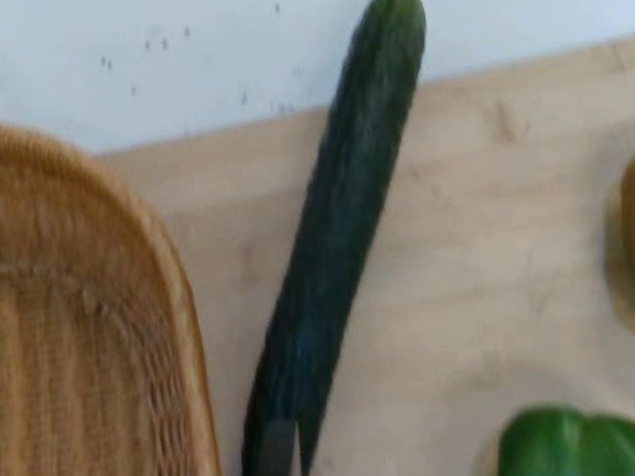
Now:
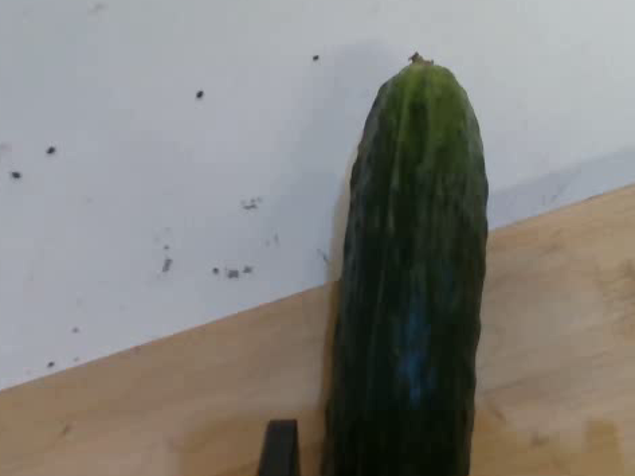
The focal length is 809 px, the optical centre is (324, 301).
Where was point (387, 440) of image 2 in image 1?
[342, 152]
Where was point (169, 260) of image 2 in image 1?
[240, 94]
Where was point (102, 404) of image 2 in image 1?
[191, 156]
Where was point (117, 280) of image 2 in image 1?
[208, 102]
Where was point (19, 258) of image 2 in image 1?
[154, 87]
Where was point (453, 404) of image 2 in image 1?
[380, 140]
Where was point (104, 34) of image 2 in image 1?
out of view
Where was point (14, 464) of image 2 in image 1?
[137, 183]
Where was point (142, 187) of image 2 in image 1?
[231, 55]
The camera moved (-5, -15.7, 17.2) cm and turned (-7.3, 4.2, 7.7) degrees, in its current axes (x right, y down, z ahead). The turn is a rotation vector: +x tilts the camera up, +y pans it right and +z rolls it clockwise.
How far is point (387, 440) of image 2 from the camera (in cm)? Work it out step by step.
In image 1: (342, 152)
Lens distortion: small
Without the rotation = (342, 152) rotated by (7.3, -4.2, -7.7) degrees = (254, 45)
Shift in y = 45 - 440 = -395 px
Pixels from centre = 45 - 301 = -256 px
Depth = (focal length * move down - pixels from centre * move ahead) / shift = (809 * (-15.7) - (-256) * 17.2) / (-395) = (-12701.3 - (-4403.2)) / (-395) = -8298.1 / (-395) = 21.0 cm
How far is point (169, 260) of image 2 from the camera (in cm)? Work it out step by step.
In image 1: (240, 94)
Lens distortion: small
Without the rotation = (240, 94) rotated by (7.3, -4.2, -7.7) degrees = (139, -5)
Shift in y = -5 - 260 = -265 px
Pixels from centre = -5 - 301 = -306 px
Depth = (focal length * move down - pixels from centre * move ahead) / shift = (809 * (-15.7) - (-306) * 17.2) / (-265) = (-12701.3 - (-5263.2)) / (-265) = -7438.1 / (-265) = 28.1 cm
